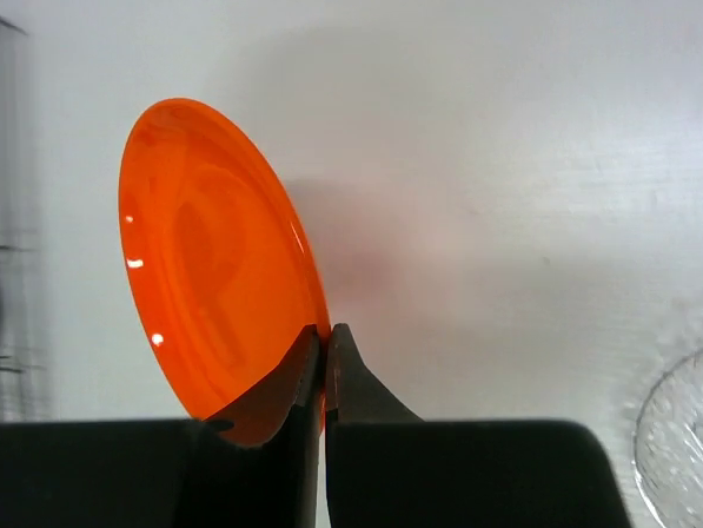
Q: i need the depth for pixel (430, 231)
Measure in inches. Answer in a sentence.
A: Pixel (430, 231) lies at roughly 10 inches from the camera.
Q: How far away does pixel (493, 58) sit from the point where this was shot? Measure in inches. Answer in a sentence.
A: Seen from the camera, pixel (493, 58) lies at a depth of 10 inches.
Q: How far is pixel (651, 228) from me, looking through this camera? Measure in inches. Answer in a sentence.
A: In this image, the depth of pixel (651, 228) is roughly 9 inches.
